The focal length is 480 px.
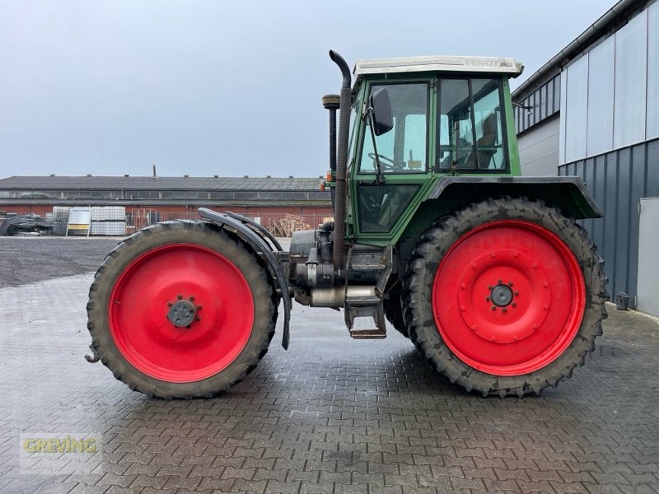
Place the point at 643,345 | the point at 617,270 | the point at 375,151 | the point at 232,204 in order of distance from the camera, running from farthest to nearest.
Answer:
the point at 232,204 → the point at 617,270 → the point at 643,345 → the point at 375,151

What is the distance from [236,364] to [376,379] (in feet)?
4.14

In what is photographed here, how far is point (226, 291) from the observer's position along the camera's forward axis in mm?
3846

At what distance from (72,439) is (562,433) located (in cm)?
323

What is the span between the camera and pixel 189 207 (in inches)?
1513

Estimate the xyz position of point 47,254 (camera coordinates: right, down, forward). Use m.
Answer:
(-11.17, 0.31, 18.84)

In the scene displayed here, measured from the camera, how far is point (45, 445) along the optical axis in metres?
3.00

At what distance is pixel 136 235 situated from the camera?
3721mm

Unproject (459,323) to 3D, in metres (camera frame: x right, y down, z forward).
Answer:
(1.04, 0.61, 3.82)

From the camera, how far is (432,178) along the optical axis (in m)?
3.95

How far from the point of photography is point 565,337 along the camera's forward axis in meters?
3.83

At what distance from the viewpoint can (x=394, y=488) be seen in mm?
2525

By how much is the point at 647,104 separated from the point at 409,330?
19.1 ft

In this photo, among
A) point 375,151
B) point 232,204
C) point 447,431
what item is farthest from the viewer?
point 232,204

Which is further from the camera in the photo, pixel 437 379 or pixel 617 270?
pixel 617 270

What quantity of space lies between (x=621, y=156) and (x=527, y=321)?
17.6ft

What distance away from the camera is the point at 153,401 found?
3703mm

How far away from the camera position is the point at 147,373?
3.69 meters

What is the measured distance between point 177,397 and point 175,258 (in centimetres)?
108

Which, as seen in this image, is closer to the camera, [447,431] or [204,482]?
[204,482]

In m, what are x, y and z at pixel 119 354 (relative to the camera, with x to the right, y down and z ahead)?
(-1.61, 0.83, 3.65)

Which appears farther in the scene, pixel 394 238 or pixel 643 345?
pixel 643 345

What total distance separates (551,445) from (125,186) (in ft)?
155
